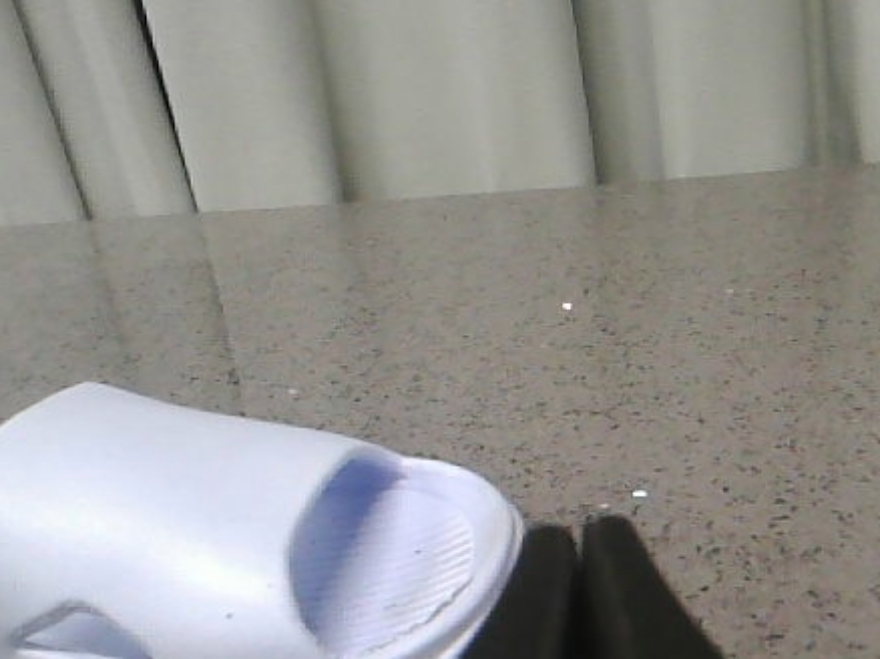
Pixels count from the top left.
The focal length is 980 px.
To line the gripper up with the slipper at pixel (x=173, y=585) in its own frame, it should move 8.6 centimeters to the left and 5.4 centimeters down.
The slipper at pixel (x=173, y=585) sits 12.9 centimeters from the gripper's fingertips.
